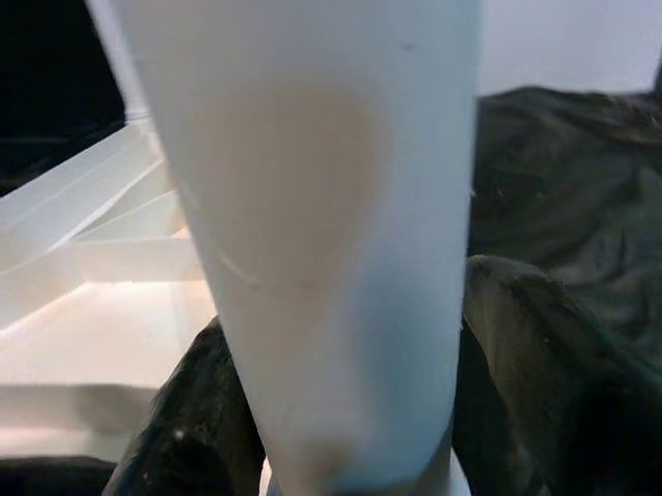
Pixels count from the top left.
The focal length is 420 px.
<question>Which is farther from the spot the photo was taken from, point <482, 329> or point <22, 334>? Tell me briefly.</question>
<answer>Probably point <22, 334>.</answer>
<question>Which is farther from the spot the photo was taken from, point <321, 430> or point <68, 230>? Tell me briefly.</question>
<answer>Probably point <68, 230>.</answer>
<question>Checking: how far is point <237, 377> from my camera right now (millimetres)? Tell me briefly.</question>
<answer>63 mm or so.</answer>
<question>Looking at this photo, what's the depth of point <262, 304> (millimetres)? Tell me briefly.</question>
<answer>I'd estimate 55 mm.</answer>
